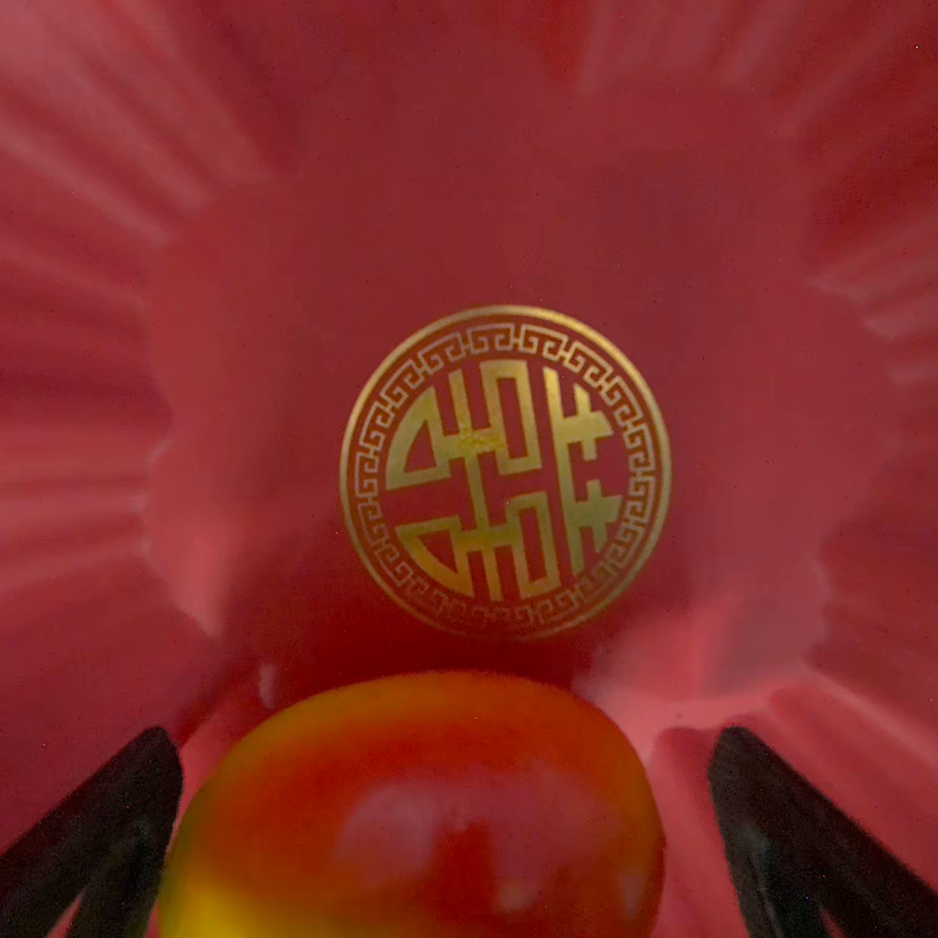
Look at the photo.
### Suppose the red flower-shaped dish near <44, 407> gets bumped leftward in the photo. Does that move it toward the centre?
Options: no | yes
no

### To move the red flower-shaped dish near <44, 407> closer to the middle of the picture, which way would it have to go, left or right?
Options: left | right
right

